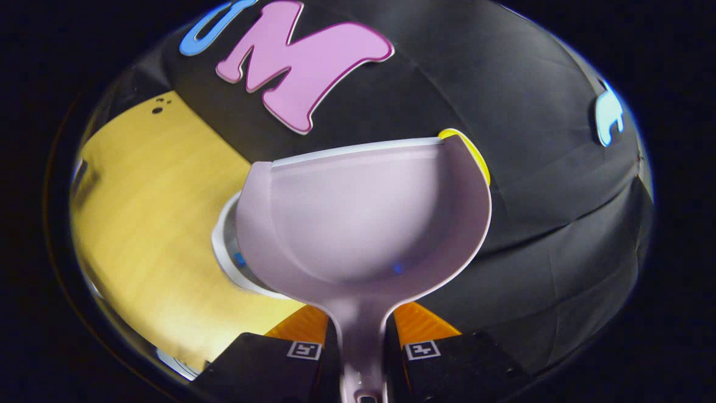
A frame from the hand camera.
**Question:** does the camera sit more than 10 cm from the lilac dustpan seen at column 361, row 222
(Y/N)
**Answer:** Y

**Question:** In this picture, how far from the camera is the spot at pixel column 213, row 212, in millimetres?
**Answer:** Somewhere near 394 mm.

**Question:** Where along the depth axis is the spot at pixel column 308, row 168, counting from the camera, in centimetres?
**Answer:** 17.5 cm.

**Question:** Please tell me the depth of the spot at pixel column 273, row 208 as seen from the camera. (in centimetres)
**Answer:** Close to 17.1 cm.

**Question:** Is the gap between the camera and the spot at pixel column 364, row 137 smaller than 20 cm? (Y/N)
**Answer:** N

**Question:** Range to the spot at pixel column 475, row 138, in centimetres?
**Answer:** It's 30.1 cm away.

